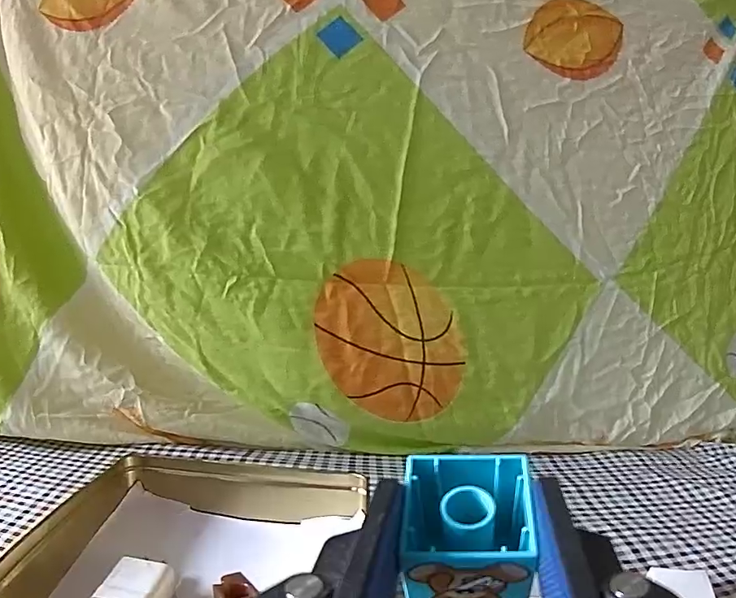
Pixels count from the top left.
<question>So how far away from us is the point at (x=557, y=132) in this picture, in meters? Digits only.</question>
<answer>0.500</answer>
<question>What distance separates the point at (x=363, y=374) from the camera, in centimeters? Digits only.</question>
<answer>48.2</answer>
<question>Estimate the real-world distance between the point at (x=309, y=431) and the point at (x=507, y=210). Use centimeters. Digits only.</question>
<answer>30.8</answer>
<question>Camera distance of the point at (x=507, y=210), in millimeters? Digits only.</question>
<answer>495</answer>
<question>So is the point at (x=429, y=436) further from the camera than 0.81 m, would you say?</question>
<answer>No.</answer>
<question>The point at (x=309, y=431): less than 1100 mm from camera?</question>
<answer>Yes.</answer>
